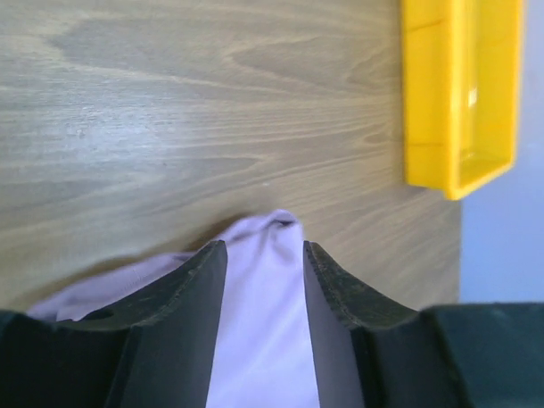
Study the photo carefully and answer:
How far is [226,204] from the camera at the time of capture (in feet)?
0.812

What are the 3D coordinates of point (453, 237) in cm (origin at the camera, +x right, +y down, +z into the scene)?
(29.1, 5.4, 55.1)

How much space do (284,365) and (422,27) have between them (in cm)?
35.6

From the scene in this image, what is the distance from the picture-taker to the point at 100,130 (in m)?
0.188

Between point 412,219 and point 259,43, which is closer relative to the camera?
point 259,43

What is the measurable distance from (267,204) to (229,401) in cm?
14.4

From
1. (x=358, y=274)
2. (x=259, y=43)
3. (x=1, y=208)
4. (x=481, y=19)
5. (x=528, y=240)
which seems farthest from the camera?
(x=528, y=240)

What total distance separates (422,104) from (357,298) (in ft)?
1.169

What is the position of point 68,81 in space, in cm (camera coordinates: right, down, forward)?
(-10.2, -6.1, 17.6)

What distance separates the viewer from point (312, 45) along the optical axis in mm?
292

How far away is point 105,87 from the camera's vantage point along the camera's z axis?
0.615 feet

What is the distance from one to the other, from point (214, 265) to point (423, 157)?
13.71 inches

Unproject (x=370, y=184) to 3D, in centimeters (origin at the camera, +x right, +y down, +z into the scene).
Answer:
(10.5, -2.1, 37.1)

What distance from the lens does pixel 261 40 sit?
0.255m

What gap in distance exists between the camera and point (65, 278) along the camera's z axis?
18.2 centimetres

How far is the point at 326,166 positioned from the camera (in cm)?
31.8

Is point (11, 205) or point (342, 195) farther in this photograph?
point (342, 195)

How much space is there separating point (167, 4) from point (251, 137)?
9.8 centimetres

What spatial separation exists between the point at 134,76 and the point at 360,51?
229 mm

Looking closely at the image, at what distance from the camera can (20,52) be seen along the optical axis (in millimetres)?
162

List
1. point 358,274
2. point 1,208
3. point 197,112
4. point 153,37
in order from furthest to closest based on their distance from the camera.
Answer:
point 358,274 > point 197,112 > point 153,37 > point 1,208

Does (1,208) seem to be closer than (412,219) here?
Yes

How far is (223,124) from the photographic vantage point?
0.787 feet
